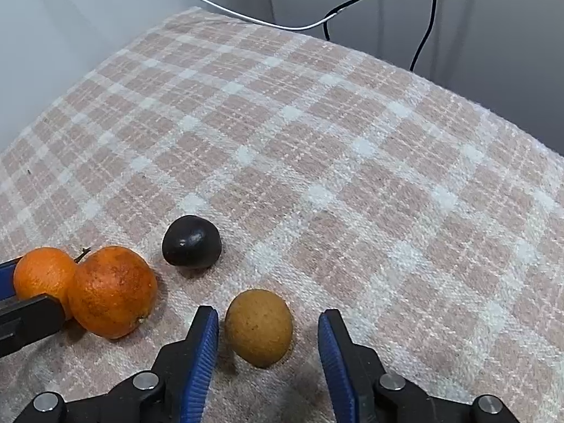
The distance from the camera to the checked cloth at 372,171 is 15.5 cm.
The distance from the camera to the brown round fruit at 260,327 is 11.0 cm.
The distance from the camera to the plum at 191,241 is 13.4 cm.
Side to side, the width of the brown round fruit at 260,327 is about 2.5 cm.
